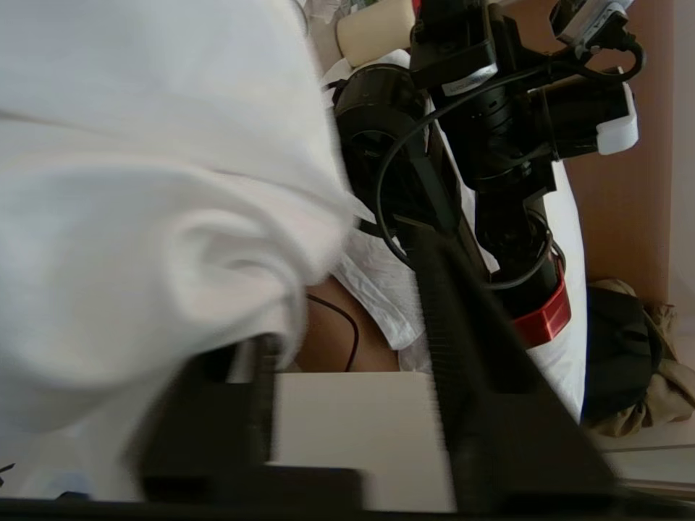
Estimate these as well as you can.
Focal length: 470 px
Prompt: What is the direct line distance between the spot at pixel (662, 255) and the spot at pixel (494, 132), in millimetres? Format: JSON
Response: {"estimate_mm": 1500}

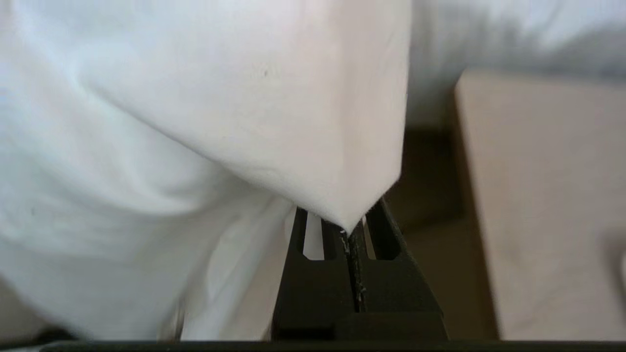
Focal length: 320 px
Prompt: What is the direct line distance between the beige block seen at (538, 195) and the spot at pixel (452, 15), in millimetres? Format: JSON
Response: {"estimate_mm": 186}

